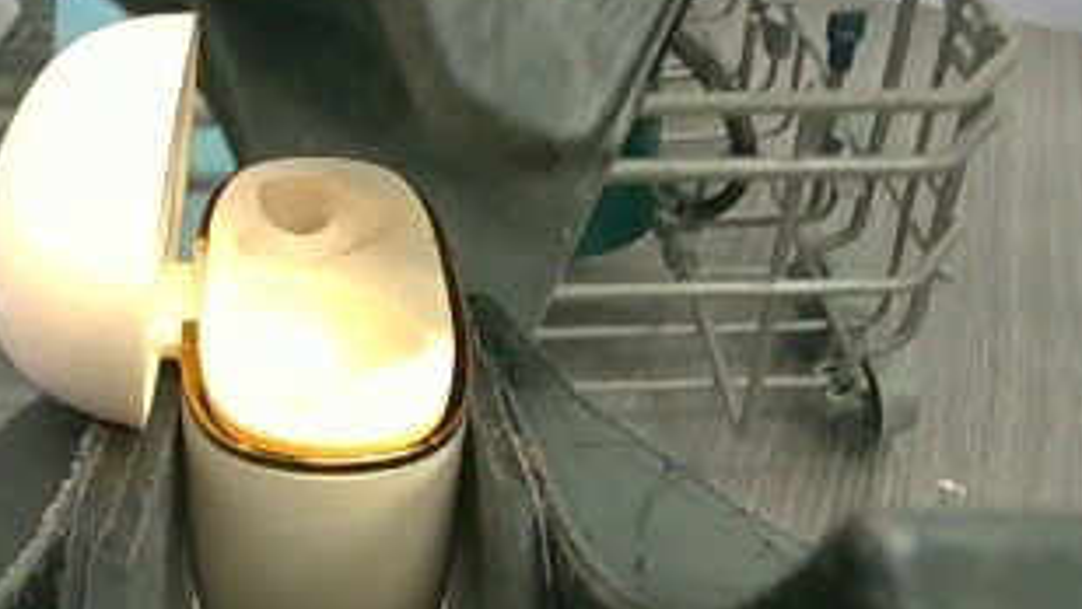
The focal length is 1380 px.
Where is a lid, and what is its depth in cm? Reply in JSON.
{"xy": [89, 299], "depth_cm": 9.5}
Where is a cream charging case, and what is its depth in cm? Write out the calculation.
Position in the image: (316, 334)
Edge pixels: (55, 60), (442, 588)
Size in the image = sqrt((442 - 55)^2 + (588 - 60)^2) = 655 px
Real size ≈ 5.1 cm
Distance = focal length * real size / size in the image = 1380 * 5.1 / 655 = 10.7 cm
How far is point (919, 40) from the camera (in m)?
0.690
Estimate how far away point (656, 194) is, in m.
0.468
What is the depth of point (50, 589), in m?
0.073
